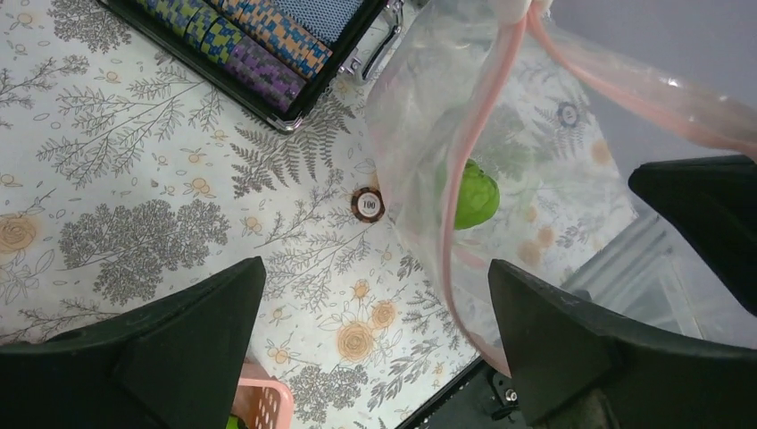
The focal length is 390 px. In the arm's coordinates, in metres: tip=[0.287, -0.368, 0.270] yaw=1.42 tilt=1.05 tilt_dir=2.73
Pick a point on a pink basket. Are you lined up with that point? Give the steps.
Pink basket: pixel (263, 401)
Where the gripper would land, going straight down: (271, 265)
Gap right in the image ≈ -0.008 m
Gap up in the image ≈ -0.119 m
Image right, in the arm's axes = (cos(yaw), sin(yaw)) = (cos(1.42), sin(1.42)) = (0.150, 0.989)
Image up, in the arm's axes = (-sin(yaw), cos(yaw)) = (-0.989, 0.150)
Move = gap right · image right + gap up · image up = -0.008 · (0.150, 0.989) + (-0.119) · (-0.989, 0.150) = (0.116, -0.026) m
Target = tip + move = (0.287, -0.368) + (0.116, -0.026) = (0.403, -0.394) m
Distance to move = √(0.116² + (-0.026)²) = 0.119 m
Lined up (within 0.02 m)? 0.119 ≥ 0.02, so no
